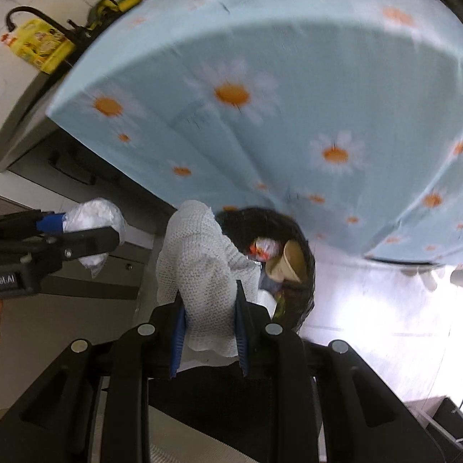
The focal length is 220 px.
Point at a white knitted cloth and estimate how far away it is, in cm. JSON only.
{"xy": [199, 264], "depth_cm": 10.3}
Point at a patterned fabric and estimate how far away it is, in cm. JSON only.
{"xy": [350, 117], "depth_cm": 10.5}
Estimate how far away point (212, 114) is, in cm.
14.8
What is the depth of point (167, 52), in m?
0.09
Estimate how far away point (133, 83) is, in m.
0.12
